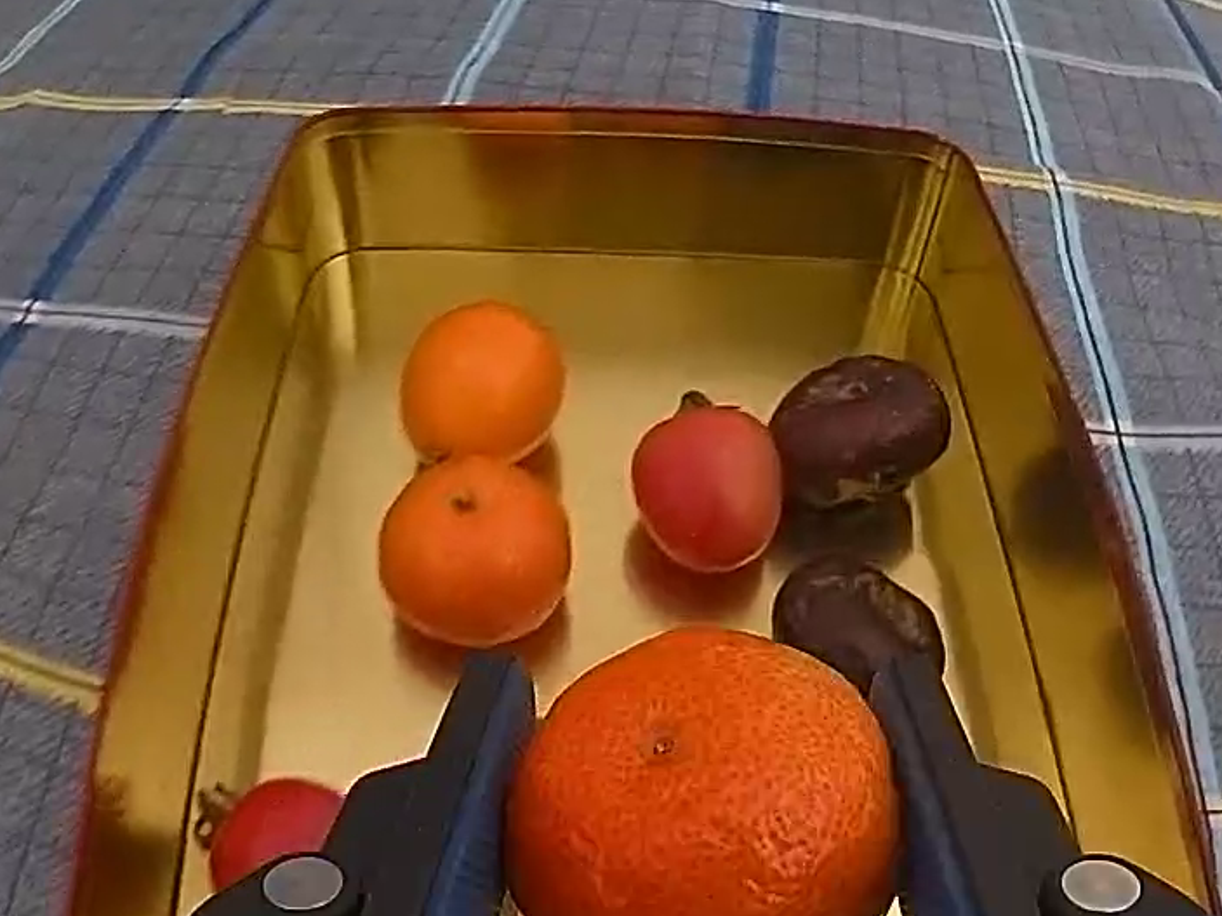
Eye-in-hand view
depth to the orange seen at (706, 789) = 88 mm
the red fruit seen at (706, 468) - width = 33 mm
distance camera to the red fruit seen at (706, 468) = 219 mm
